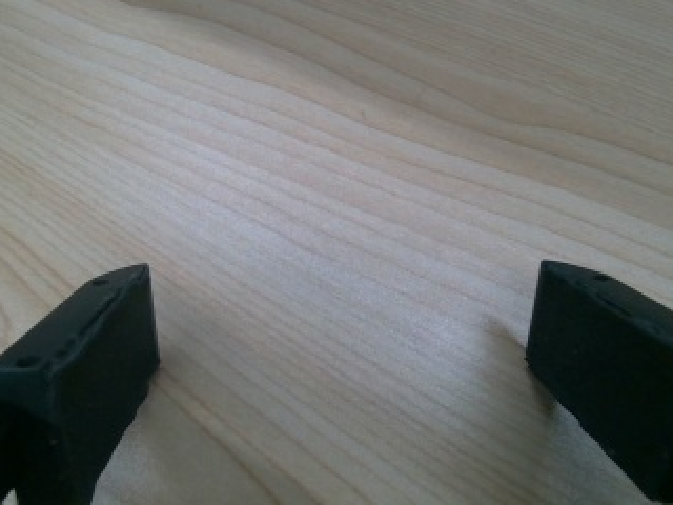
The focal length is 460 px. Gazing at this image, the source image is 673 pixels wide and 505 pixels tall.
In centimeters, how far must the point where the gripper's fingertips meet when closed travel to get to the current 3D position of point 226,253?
2.9

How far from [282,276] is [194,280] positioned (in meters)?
0.02

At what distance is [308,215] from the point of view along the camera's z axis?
0.12 metres

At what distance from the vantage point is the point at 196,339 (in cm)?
10.3

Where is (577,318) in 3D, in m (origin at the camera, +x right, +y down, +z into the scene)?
(0.038, 0.011, 0.076)

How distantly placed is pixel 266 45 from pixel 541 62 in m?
0.09

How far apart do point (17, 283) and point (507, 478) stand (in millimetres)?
119

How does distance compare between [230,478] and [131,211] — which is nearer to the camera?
[230,478]

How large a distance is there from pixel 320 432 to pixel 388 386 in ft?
0.06

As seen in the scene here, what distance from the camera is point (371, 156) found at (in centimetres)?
13.1

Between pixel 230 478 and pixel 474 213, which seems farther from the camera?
pixel 474 213

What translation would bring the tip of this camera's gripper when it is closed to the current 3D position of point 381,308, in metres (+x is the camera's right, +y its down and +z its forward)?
(0.010, 0.007, -0.003)

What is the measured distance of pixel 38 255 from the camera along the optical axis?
11.0 cm

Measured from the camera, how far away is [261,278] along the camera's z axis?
111 millimetres

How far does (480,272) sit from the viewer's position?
11.6 centimetres

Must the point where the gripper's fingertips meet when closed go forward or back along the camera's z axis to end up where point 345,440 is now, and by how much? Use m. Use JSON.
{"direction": "back", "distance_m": 0.018}

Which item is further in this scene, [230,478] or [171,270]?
[171,270]

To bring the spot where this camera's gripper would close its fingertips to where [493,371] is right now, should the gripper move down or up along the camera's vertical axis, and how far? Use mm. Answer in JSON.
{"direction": "down", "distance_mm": 20}

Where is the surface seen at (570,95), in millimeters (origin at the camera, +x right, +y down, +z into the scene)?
(73, -49, 147)

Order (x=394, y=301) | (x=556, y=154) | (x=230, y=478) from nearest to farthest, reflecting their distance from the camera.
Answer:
1. (x=230, y=478)
2. (x=394, y=301)
3. (x=556, y=154)

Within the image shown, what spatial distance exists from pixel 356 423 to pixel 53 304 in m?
0.08

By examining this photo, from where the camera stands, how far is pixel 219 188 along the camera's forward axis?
12.3cm

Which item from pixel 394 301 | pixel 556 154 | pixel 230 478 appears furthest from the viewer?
pixel 556 154

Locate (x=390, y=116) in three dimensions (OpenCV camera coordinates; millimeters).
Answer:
(16, -41, 139)

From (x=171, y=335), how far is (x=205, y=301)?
0.036 ft

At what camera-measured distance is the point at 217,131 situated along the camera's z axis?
133mm

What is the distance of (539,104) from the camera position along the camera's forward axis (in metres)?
0.14
